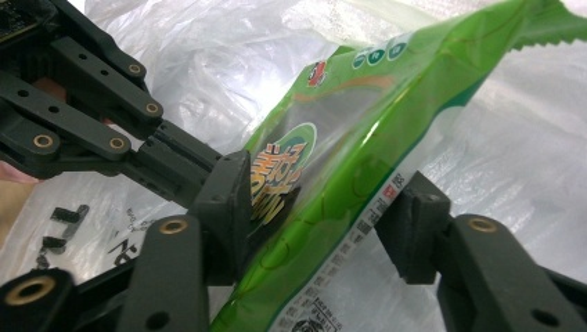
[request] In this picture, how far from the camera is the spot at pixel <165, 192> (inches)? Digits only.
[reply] 5.4
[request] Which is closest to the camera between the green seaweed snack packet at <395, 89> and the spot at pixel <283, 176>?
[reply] green seaweed snack packet at <395, 89>
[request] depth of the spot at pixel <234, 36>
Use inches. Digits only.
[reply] 8.0
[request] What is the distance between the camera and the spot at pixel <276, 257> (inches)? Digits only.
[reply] 2.9
